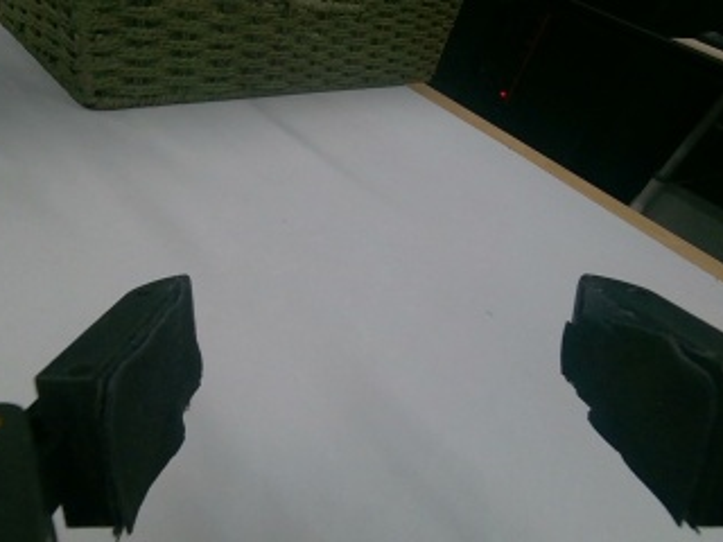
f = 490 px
- Depth reading at pixel (114, 394)?
- 6.3 cm
- What depth does the camera see the basket wall at (233, 53) at?
- 34.6 cm
- Estimate how far from the lens pixel (213, 123) is.
- 33.2 cm
- Give the depth of pixel (416, 215) relative to the camera.
- 32.5 cm
